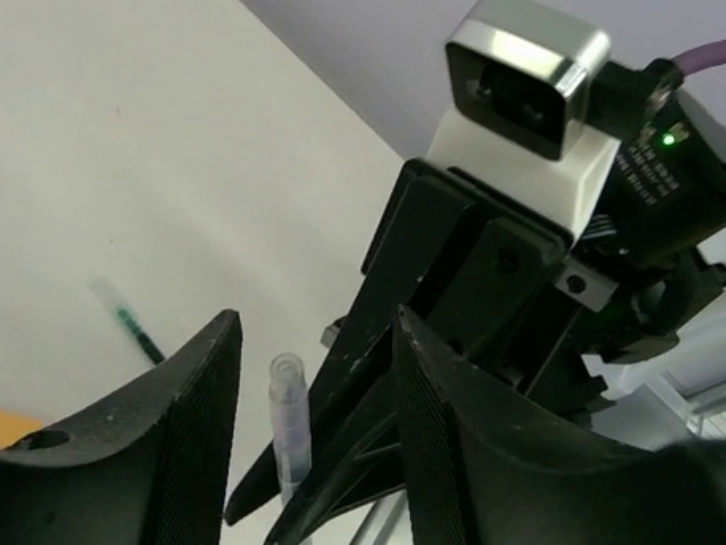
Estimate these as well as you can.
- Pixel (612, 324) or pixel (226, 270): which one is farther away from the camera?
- Pixel (226, 270), I'd say.
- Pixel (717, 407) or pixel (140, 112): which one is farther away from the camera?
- Pixel (717, 407), I'd say.
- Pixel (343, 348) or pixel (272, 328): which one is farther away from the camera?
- Pixel (272, 328), I'd say.
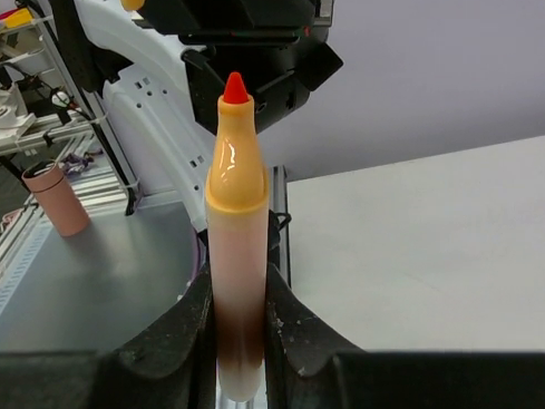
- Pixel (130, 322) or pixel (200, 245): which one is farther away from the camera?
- Pixel (200, 245), I'd say.
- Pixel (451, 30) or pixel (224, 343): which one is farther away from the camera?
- Pixel (451, 30), I'd say.
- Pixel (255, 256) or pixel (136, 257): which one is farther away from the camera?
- Pixel (136, 257), I'd say.
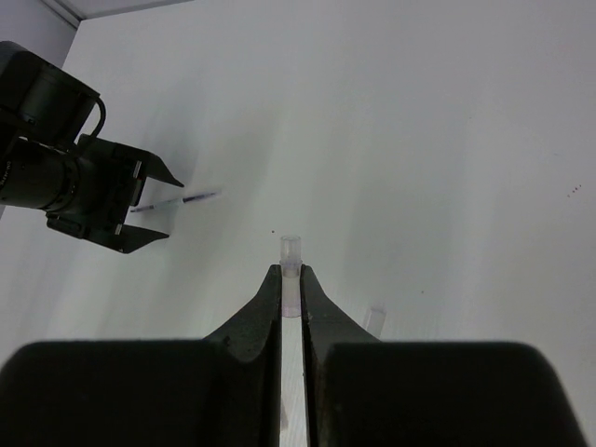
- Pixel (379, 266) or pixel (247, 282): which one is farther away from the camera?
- Pixel (247, 282), I'd say.
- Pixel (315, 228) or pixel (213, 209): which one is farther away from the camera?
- Pixel (213, 209), I'd say.
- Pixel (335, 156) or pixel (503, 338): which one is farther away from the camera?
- Pixel (335, 156), I'd say.
